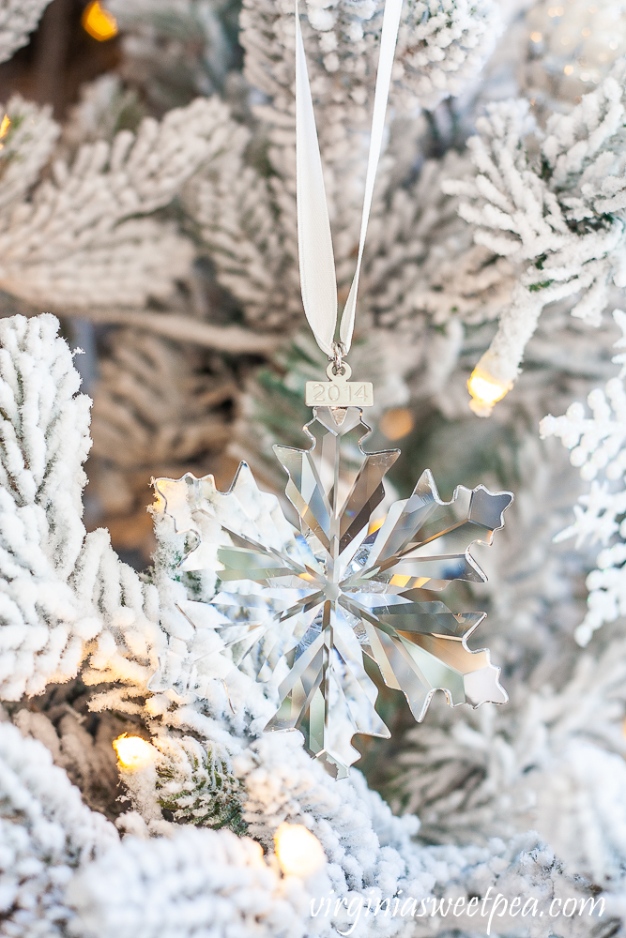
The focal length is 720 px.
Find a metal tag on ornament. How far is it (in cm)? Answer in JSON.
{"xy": [339, 389], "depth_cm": 15.1}
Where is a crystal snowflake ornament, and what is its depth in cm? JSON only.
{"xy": [343, 583], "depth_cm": 14.6}
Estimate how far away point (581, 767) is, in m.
0.134
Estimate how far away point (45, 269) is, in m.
0.176
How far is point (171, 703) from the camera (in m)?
0.130
